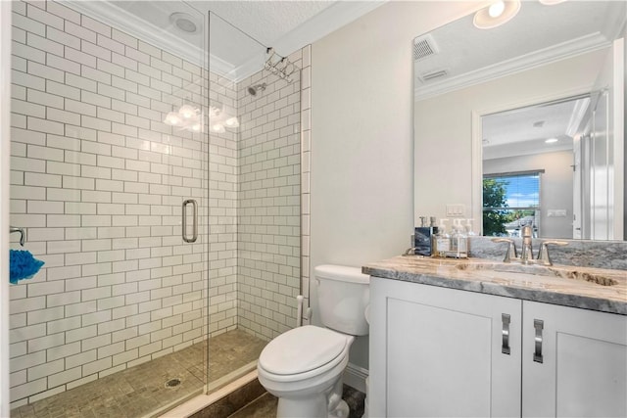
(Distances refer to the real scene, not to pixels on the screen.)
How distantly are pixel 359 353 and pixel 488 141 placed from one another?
1.45 metres

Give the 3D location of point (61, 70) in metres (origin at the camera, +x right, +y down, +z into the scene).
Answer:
(-1.53, -0.84, 1.64)

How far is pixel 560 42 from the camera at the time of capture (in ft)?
3.90

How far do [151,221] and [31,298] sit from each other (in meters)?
0.74

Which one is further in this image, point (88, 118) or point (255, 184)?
point (255, 184)

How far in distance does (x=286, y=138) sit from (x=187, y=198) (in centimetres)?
92

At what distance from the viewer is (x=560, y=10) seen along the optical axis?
1.19m

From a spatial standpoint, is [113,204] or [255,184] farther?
[255,184]

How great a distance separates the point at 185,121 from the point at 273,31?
0.97 meters

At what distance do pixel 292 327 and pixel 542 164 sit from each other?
1.83 m

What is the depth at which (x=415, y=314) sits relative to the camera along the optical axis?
39.8 inches

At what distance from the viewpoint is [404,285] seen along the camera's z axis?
3.42ft

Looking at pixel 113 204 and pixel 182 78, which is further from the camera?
pixel 182 78

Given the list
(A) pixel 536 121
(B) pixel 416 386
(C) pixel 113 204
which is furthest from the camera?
(C) pixel 113 204

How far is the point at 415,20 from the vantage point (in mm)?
1541

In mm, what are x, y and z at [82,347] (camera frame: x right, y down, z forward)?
(-1446, 866, 1701)

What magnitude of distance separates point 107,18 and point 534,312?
278cm

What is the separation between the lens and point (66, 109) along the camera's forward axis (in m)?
1.66

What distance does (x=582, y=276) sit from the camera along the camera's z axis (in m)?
1.03

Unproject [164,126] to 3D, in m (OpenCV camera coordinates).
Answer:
(-1.15, -0.63, 2.09)

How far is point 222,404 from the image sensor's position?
5.01 feet

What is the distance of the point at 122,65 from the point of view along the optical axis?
1.90 m

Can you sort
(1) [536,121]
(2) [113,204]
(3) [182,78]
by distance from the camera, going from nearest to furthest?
1. (1) [536,121]
2. (2) [113,204]
3. (3) [182,78]
